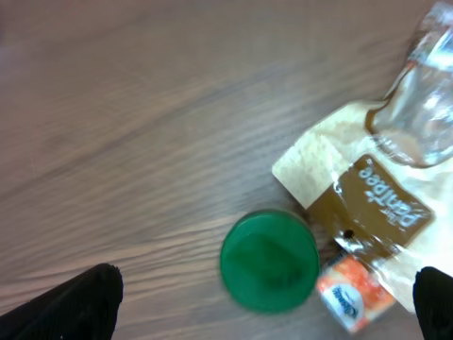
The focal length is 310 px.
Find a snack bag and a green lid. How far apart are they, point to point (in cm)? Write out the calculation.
Snack bag: pixel (400, 170), depth ≈ 22.8 cm
Green lid: pixel (268, 258), depth ≈ 19.7 cm
Gap across the image ≈ 11.4 cm
Depth gap = 22.8 − 19.7 = 3.1 cm
Total distance = √(gap across the image² + depth gap²) = √(11.4² + 3.1²) = 11.8 cm
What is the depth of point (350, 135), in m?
0.233
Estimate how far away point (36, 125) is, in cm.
30.2
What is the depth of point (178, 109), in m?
0.292
